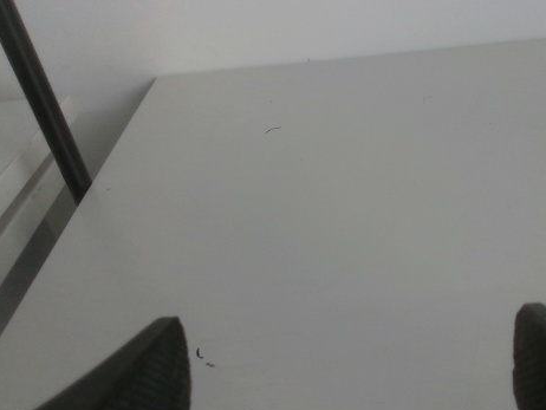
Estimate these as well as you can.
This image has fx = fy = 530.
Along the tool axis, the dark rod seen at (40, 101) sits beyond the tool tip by 311 millimeters.
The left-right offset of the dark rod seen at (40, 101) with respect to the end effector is 227 millimeters left.
